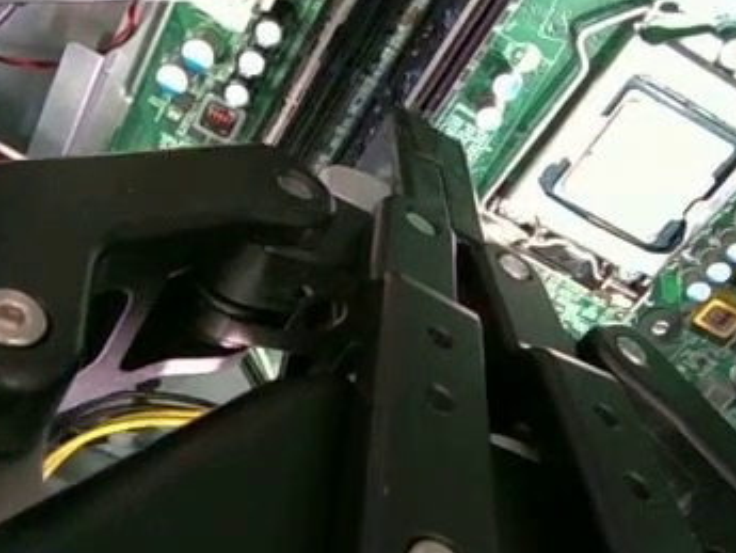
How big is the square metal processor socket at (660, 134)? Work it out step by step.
Real size ≈ 5.6 cm
Edge pixels: (564, 238), (723, 68)
Size in pixels = √((723 - 564)² + (238 - 68)²) = 233 px
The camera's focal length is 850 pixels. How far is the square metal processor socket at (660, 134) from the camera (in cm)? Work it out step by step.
Distance from the camera = focal length × real size / size in pixels = 850 × 5.6 / 233 = 20.4 cm
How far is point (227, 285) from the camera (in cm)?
11.2
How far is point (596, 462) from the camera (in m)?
0.087
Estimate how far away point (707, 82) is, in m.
0.194
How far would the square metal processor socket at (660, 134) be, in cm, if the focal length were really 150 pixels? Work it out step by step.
Distance from the camera = focal length × real size / size in pixels = 150 × 5.6 / 233 = 3.6 cm
